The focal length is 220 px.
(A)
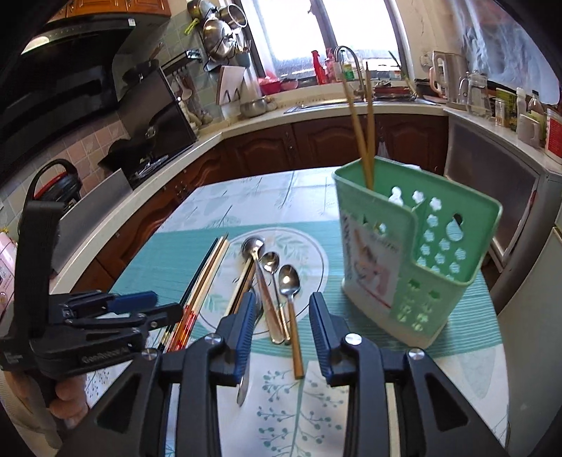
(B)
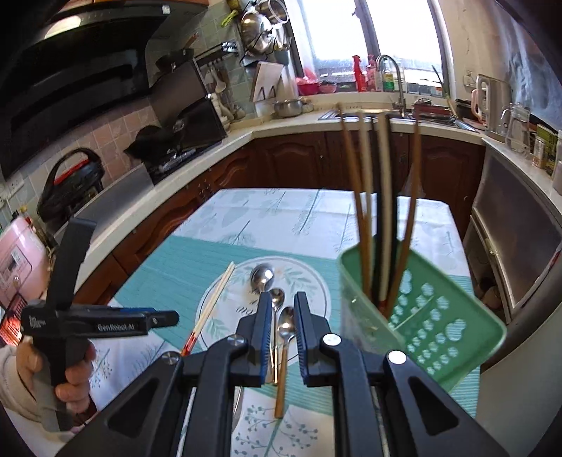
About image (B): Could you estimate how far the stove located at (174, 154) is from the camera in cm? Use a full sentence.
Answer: From where the picture was taken, the stove located at (174, 154) is about 79.5 cm away.
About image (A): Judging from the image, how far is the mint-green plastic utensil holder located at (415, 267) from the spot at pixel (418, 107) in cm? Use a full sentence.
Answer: Between the mint-green plastic utensil holder located at (415, 267) and the spot at pixel (418, 107), the distance is 93.5 cm.
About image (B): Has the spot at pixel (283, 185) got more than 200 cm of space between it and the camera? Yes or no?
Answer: no
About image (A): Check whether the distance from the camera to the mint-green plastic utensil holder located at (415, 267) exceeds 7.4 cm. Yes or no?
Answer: yes
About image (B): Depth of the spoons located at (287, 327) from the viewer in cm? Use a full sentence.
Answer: The spoons located at (287, 327) are at a depth of 25.7 cm.
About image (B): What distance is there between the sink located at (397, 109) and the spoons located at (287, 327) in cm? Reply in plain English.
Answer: Straight-line distance, the sink located at (397, 109) to the spoons located at (287, 327): 127.4 cm.
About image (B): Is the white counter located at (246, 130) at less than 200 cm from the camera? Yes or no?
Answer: yes
